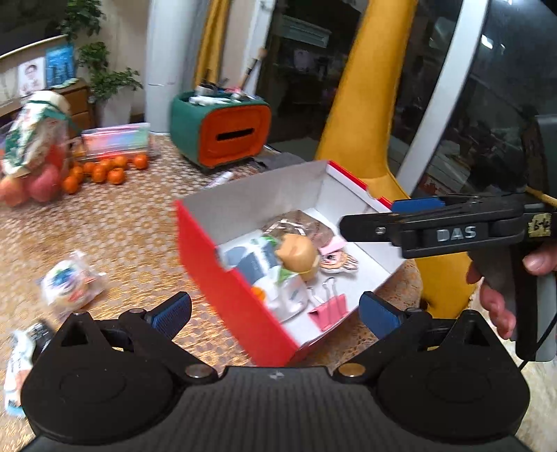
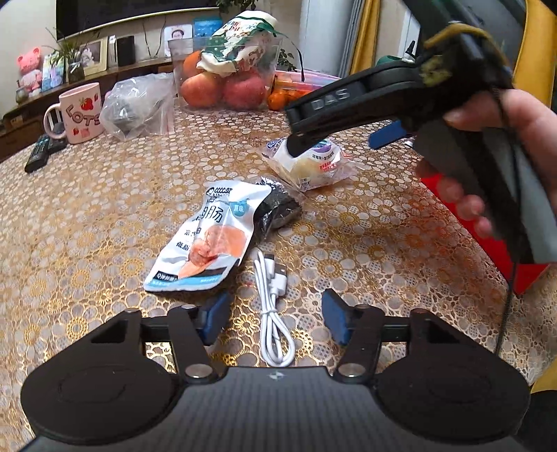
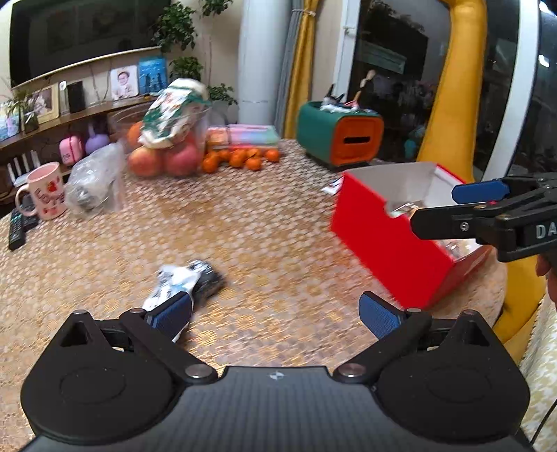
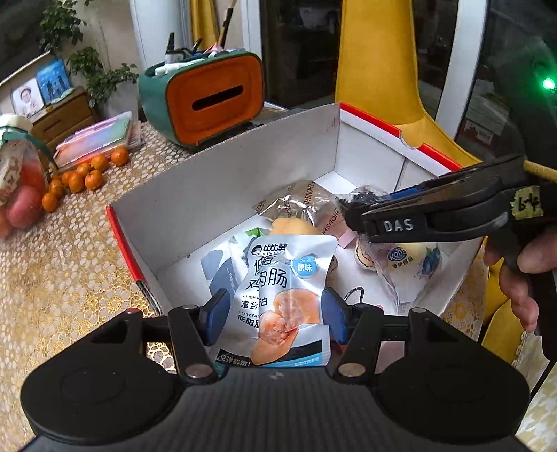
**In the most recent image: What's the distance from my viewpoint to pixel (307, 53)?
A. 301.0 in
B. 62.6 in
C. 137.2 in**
B

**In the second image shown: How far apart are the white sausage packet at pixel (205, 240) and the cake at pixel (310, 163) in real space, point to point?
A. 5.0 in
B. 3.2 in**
A

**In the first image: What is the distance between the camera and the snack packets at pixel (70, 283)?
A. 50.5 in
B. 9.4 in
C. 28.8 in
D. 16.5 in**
B

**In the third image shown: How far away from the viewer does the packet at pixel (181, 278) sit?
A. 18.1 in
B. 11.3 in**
B

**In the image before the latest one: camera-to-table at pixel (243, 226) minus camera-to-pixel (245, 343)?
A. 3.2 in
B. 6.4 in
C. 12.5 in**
B

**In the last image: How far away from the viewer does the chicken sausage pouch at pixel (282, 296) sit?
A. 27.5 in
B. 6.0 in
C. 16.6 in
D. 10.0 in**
B

